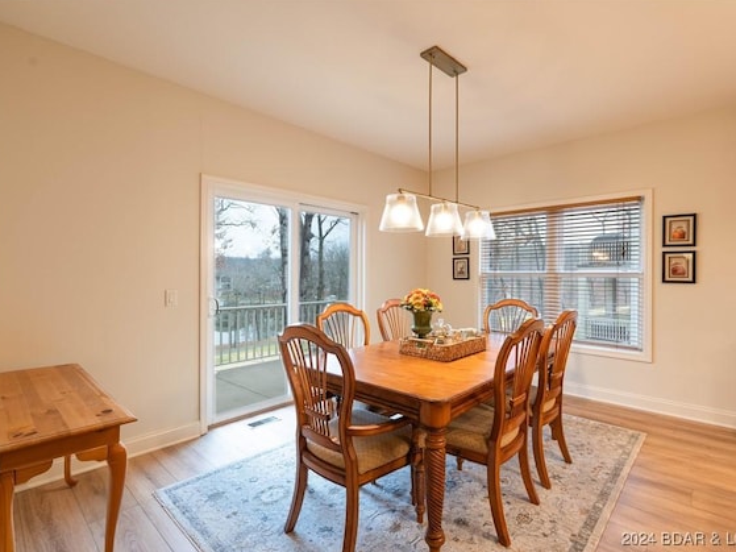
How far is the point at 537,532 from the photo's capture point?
1.87m

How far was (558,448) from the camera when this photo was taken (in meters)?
2.71

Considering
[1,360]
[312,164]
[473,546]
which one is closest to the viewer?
[473,546]

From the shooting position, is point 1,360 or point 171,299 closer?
point 1,360

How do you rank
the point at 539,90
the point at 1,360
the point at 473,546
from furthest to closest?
1. the point at 539,90
2. the point at 1,360
3. the point at 473,546

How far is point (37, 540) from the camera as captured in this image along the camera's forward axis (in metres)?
1.92

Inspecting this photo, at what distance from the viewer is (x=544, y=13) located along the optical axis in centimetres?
201

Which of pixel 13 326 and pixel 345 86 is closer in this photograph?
pixel 13 326

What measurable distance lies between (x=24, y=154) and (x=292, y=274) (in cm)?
197

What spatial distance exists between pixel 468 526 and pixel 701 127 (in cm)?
357

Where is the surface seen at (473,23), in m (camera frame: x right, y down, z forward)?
(0.58, -1.38, 2.11)

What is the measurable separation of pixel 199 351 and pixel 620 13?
11.3 feet

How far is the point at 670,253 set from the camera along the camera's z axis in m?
3.27

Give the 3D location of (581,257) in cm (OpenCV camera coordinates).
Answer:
(217, -19, 388)

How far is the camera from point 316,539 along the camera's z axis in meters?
1.89

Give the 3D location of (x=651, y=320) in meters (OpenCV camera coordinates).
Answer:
(2.54, 0.40, 3.39)

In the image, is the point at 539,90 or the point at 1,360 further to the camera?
the point at 539,90

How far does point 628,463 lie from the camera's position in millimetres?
2506

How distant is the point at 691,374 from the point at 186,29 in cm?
448

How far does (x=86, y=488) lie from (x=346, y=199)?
3.04m

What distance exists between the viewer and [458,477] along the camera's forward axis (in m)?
2.41

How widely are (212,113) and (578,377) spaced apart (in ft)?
13.4

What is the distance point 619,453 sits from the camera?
263cm
